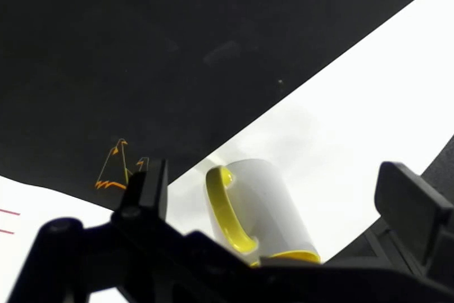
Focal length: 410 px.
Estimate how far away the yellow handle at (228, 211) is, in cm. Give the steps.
Actual size ≈ 7.0 cm
Endpoints: (213, 168), (244, 253)
Size in the image = √((244 − 213)² + (253 − 168)²) = 90 px
Distance = focal length × actual size / size in the image = 410 × 7.0 / 90 = 31.9 cm
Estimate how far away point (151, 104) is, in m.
0.297
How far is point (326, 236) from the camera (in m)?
0.524
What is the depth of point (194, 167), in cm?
36.1
